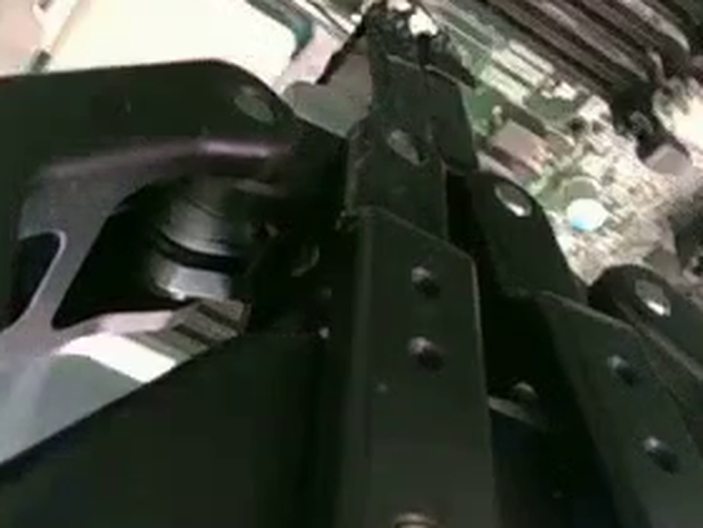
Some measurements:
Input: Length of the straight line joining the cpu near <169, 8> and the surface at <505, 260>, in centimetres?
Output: 10.1
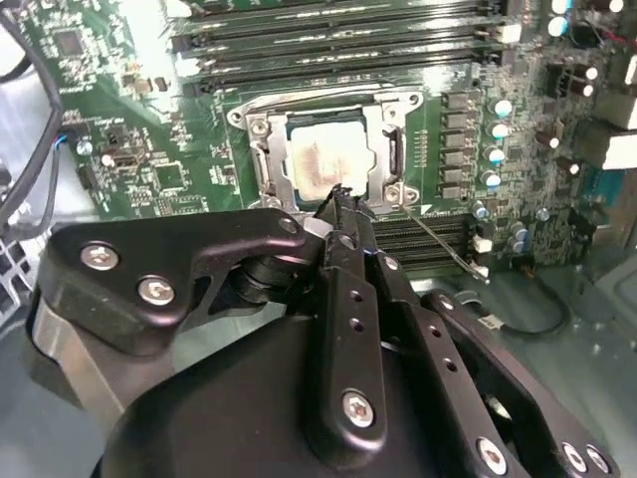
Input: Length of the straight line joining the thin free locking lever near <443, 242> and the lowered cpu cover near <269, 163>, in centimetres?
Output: 11.6
